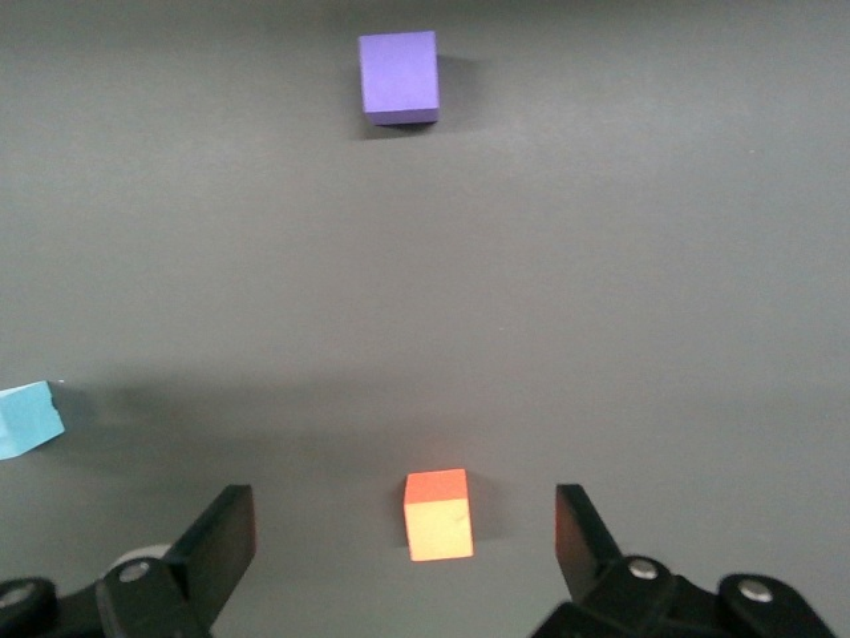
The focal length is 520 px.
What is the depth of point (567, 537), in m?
0.136
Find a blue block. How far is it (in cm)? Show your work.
Position in the image: (28, 419)
Edge pixels: (14, 388), (34, 448)
Size in the image = √((34 - 14)² + (448 - 388)²) = 63 px
Real size ≈ 6.4 cm
Distance = focal length · real size / size in the image = 520 · 6.4 / 63 = 52.8 cm
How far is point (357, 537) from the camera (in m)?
0.566
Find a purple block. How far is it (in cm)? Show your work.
Position in the image: (397, 76)
Edge pixels: (360, 81), (437, 76)
Size in the image = √((437 - 360)² + (81 - 76)²) = 77 px
Real size ≈ 6.3 cm
Distance = focal length · real size / size in the image = 520 · 6.3 / 77 = 42.5 cm
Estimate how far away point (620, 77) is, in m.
0.473
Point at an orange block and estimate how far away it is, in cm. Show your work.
Position in the image: (438, 516)
Edge pixels: (433, 471), (441, 558)
Size in the image = √((441 - 433)² + (558 - 471)²) = 87 px
Real size ≈ 8.5 cm
Distance = focal length · real size / size in the image = 520 · 8.5 / 87 = 50.8 cm
